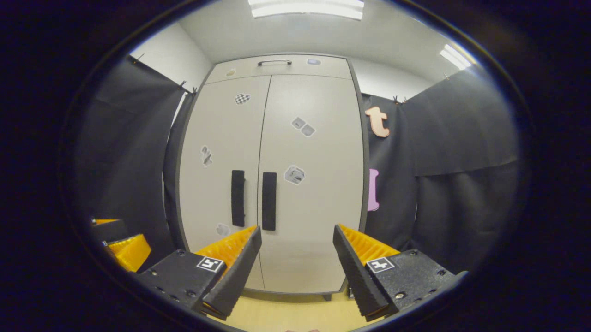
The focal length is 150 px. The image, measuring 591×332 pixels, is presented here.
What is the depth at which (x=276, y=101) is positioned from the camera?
359mm

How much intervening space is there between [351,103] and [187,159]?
49.6cm

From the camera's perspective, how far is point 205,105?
35.6cm

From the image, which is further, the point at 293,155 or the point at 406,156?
the point at 406,156

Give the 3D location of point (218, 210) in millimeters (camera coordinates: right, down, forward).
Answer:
(-203, 119, 333)

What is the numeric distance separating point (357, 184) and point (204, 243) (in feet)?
1.58

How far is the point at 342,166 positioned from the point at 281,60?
0.44 m

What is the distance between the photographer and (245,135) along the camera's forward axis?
34.8 centimetres

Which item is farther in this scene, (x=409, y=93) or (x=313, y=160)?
(x=409, y=93)

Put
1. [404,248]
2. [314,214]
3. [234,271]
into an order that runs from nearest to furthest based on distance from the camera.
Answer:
[234,271], [314,214], [404,248]

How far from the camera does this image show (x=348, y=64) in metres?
0.38

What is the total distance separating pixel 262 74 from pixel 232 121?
20.9cm

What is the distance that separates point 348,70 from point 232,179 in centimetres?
52.5

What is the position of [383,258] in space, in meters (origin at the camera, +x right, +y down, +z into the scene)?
(0.056, 0.065, 0.065)

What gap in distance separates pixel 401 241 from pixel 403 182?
547 millimetres

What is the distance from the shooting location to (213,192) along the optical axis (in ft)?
1.10

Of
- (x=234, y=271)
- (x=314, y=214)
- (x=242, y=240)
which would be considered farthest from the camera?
(x=314, y=214)

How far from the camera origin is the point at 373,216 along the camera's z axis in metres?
0.88

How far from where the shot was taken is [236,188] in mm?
302

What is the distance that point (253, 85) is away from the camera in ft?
1.21

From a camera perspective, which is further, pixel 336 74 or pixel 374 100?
pixel 374 100

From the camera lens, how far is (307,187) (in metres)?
0.34

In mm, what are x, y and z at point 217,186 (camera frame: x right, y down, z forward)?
(-200, 48, 335)
